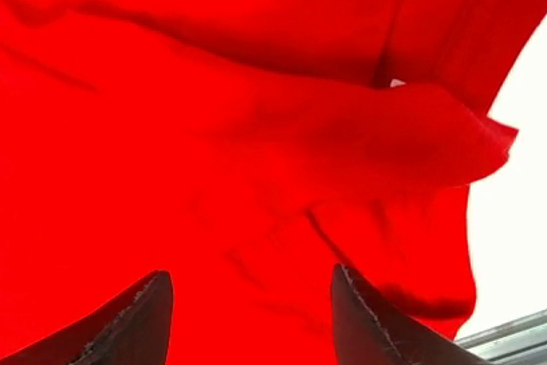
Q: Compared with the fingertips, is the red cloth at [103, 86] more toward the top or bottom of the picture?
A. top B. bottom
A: A.
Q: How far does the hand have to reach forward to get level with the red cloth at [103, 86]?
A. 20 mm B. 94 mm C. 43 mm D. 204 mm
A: B.
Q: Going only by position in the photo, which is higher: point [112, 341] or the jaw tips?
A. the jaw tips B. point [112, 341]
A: A.
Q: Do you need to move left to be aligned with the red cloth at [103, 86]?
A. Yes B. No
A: A.
